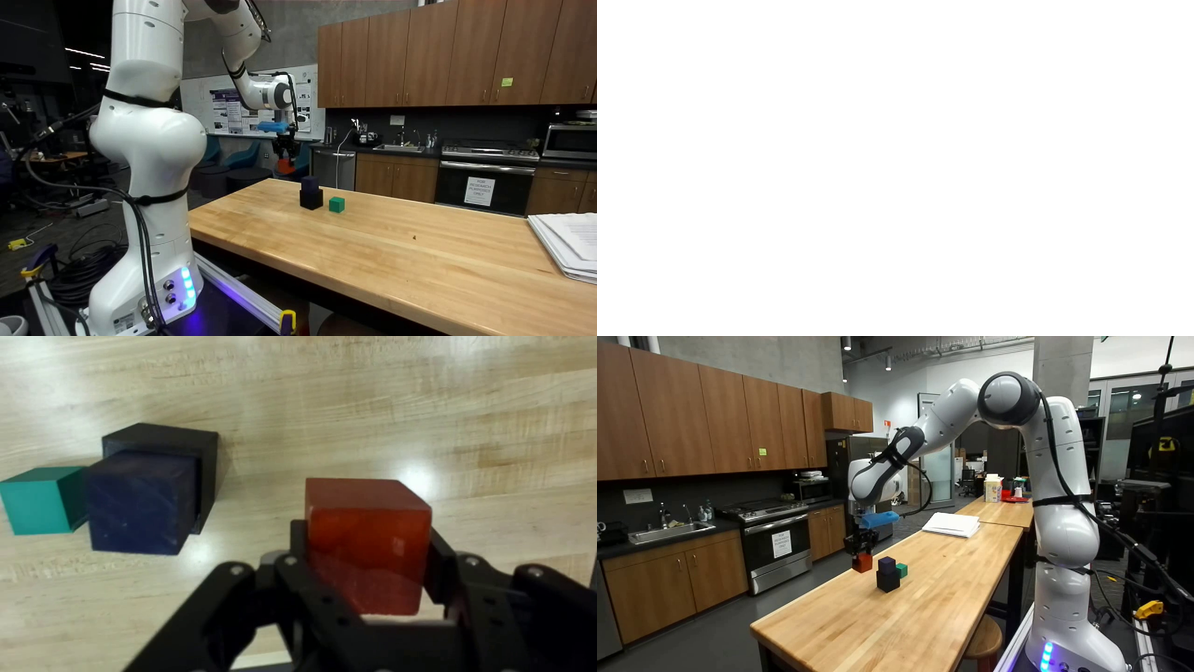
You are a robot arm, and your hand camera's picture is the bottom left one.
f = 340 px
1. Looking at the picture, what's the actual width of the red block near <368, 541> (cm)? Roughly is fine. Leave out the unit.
5
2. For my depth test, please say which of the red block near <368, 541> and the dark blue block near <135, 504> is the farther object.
dark blue block
